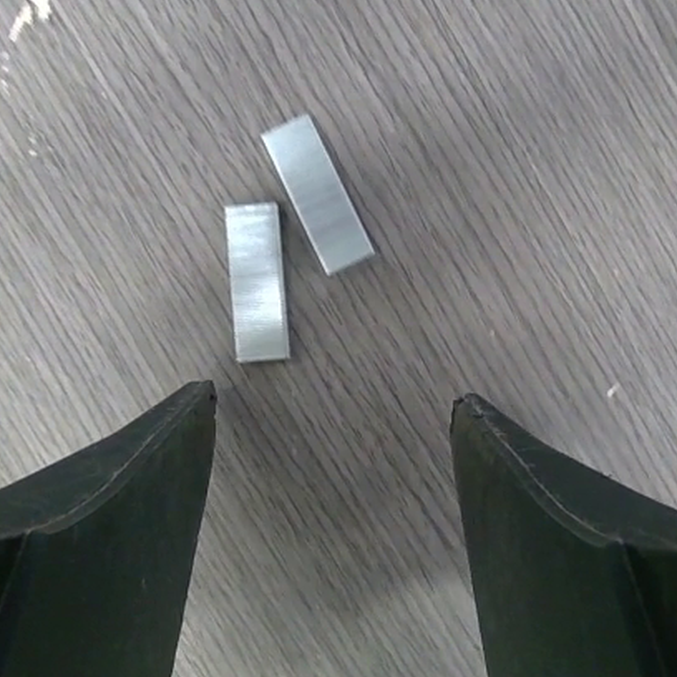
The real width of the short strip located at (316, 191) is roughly thirteen millimetres.
